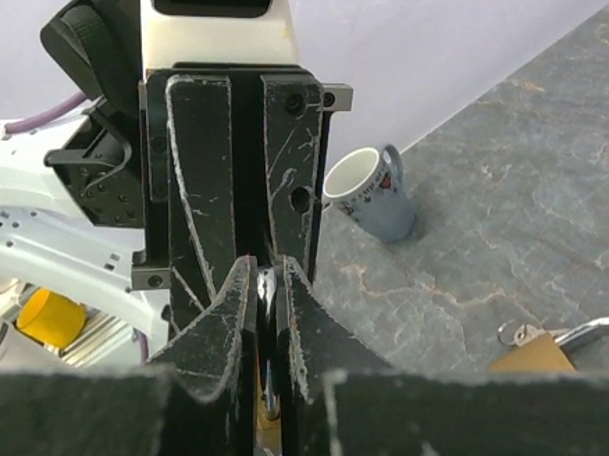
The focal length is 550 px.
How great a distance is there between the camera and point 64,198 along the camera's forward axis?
338mm

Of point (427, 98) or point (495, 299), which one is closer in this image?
point (495, 299)

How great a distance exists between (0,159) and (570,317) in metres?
0.409

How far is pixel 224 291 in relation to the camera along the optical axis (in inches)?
4.60

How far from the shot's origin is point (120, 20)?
0.785 ft

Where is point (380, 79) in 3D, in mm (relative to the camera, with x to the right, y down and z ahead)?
(99, -195, 712)

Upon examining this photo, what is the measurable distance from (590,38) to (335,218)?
1.142 ft

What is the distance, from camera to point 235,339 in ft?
0.295

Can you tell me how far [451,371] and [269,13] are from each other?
332 mm

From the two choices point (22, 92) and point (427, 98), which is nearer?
point (22, 92)

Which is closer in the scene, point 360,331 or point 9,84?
point 360,331

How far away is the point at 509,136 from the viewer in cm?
57.3

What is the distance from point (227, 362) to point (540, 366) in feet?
1.142

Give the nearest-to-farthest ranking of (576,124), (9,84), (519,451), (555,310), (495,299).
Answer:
1. (519,451)
2. (555,310)
3. (495,299)
4. (576,124)
5. (9,84)

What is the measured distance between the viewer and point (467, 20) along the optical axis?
2.236 feet

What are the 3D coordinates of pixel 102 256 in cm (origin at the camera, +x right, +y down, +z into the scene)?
(-17.1, 2.4, 45.1)

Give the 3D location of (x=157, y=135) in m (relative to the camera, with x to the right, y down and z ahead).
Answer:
(-0.052, -0.033, 0.188)

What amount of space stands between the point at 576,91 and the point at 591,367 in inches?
12.11

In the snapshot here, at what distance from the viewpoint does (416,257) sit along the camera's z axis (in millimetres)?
544

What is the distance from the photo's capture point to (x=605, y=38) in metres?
0.577

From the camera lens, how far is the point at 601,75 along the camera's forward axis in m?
0.545

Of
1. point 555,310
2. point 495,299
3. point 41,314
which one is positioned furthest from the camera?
point 41,314

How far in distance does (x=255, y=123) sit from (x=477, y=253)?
0.359m
